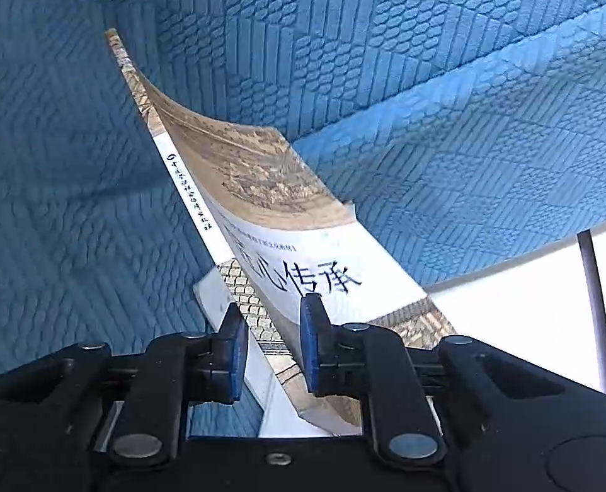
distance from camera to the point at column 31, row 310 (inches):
11.2
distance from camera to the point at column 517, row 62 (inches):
14.5
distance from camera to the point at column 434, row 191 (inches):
21.0
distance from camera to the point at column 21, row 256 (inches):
11.2
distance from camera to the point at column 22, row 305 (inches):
11.0
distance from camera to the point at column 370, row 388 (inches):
3.2
